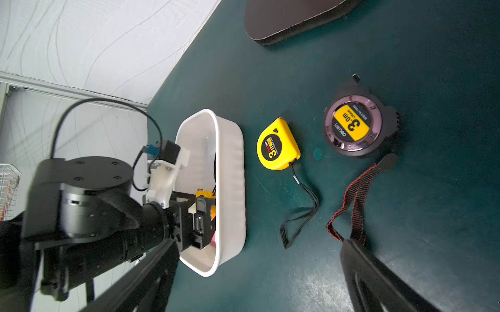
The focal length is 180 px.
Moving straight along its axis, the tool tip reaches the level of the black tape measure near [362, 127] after 0.087 metres.
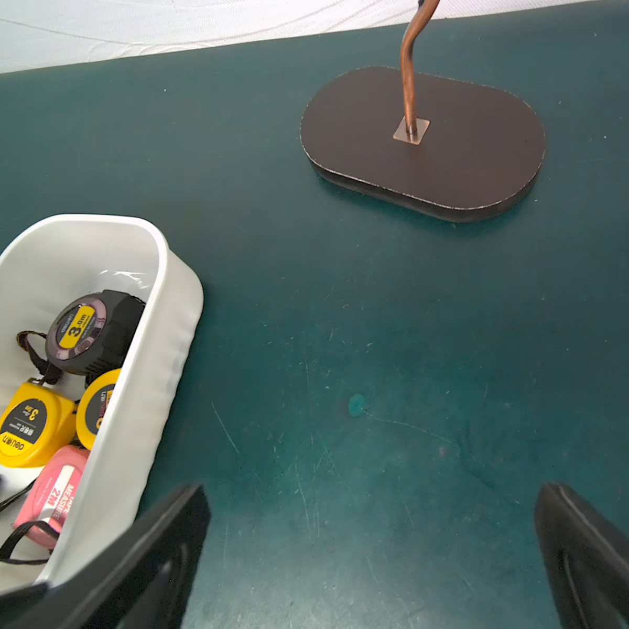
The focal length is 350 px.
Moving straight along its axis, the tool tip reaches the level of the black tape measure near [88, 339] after 0.165 metres.
